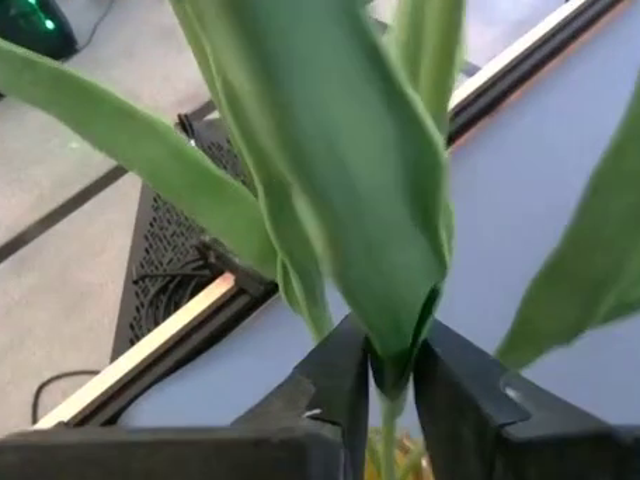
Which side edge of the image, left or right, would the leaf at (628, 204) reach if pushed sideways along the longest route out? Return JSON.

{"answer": "left"}

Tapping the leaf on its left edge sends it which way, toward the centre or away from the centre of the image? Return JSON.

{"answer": "away from the centre"}

